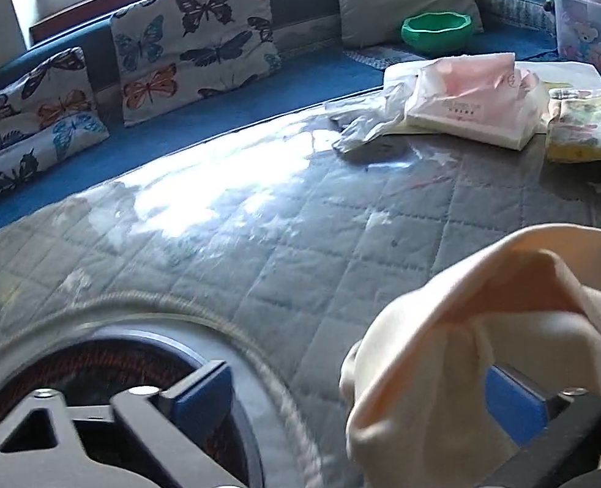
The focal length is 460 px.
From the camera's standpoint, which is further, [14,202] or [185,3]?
[185,3]

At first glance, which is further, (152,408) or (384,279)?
(384,279)

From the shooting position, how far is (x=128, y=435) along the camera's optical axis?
86 mm

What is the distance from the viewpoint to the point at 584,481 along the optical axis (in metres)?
0.053

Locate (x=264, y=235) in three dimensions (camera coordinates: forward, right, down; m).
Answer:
(0.339, -0.027, -0.007)

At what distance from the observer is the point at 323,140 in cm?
43.9

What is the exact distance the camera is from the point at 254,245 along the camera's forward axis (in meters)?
0.333

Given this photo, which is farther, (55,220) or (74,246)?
(55,220)

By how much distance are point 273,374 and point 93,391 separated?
12.1 centimetres

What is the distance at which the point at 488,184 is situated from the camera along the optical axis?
337 millimetres

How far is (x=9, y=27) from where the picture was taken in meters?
1.404

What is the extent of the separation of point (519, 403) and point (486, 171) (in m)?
0.284

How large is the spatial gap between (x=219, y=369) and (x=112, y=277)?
0.775ft

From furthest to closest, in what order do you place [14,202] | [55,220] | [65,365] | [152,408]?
1. [14,202]
2. [55,220]
3. [65,365]
4. [152,408]

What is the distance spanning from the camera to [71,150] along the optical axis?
137.7 cm

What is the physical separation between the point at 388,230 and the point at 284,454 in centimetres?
17.2

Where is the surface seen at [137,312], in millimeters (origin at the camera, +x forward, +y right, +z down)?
(303, -115, 47)

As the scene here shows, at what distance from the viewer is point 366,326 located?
0.257 metres

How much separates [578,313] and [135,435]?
0.193 metres

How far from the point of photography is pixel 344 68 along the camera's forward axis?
4.921 feet

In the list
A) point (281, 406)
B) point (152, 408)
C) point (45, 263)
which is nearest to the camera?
point (152, 408)

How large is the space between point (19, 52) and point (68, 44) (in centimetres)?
28.2

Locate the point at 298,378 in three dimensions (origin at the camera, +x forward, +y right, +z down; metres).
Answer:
(0.240, -0.002, 0.072)
